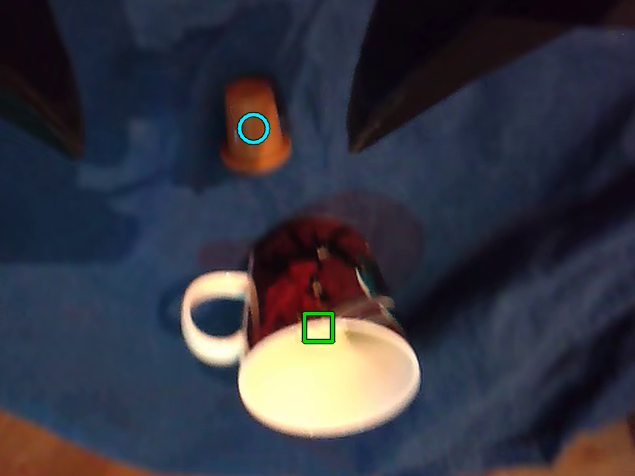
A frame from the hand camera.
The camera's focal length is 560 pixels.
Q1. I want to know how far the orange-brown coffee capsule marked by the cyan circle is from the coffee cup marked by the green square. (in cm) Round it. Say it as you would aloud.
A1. Nine centimetres.

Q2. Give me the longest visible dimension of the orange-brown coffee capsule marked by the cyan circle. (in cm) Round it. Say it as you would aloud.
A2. Four centimetres.

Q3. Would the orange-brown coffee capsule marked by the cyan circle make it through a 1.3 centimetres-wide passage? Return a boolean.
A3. False

